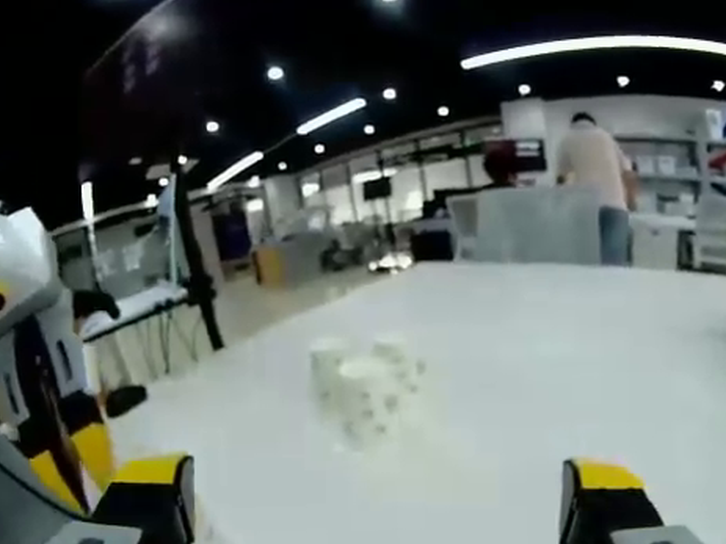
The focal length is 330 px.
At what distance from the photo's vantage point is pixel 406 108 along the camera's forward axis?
4971 millimetres

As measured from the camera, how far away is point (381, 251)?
5.51 meters

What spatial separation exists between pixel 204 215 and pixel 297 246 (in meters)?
1.86

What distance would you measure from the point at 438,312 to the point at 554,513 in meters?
0.52

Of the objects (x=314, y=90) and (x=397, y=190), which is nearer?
(x=314, y=90)

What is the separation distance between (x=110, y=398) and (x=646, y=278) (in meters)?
1.25

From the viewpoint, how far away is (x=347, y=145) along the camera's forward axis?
590.5cm

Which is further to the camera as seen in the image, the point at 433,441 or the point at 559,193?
the point at 559,193

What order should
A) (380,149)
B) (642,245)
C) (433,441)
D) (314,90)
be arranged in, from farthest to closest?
1. (380,149)
2. (314,90)
3. (642,245)
4. (433,441)

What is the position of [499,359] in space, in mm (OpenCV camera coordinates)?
(194, 121, 432)

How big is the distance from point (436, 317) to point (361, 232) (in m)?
4.99

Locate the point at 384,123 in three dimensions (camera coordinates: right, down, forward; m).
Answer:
(0.370, -2.689, 5.545)

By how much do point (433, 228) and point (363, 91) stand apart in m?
2.21

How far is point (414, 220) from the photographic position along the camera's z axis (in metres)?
5.09

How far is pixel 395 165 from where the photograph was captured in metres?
5.72

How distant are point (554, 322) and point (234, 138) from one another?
5475 millimetres

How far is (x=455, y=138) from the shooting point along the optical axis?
540.3 centimetres

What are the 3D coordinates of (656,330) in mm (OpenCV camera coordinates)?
(492, 77, 390)

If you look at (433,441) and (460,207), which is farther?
(460,207)

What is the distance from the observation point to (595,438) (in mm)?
231

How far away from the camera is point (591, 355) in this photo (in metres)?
0.38

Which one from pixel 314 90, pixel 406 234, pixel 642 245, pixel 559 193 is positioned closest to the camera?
pixel 559 193

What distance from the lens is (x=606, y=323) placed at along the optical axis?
46.2 centimetres
